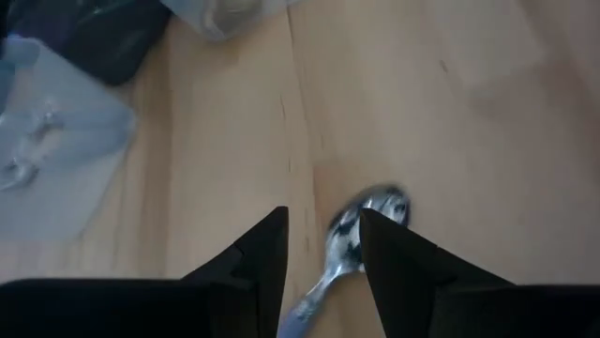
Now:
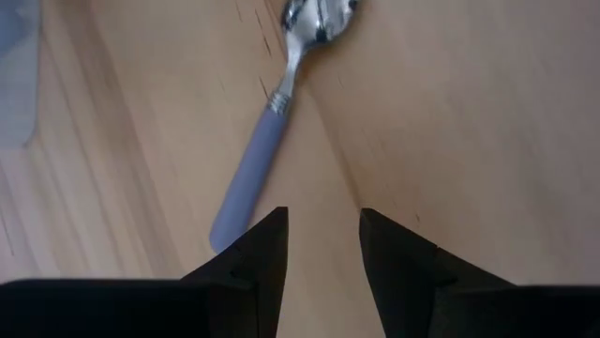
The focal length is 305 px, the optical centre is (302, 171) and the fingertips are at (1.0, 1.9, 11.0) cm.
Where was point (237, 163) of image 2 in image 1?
out of view
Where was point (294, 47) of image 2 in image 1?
[333, 268]
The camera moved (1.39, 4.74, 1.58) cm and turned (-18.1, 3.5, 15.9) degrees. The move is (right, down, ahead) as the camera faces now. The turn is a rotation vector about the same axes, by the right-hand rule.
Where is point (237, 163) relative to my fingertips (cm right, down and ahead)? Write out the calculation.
Same point in image 1: out of view, so can't triangulate
Depth by eye: about 16.1 cm
Right of the camera = (x - centre x) * depth / focal length = (237 - 302) * 16.1 / 305 = -3.4 cm
Down from the camera = (y - centre y) * depth / focal length = (163 - 171) * 16.1 / 305 = -0.4 cm
Offset = (right, down, depth) - fingertips = (-3.4, -0.4, 16.1) - (1.0, 1.9, 11.0) = (-4.4, -2.3, 5.1) cm
Between the fingers? no
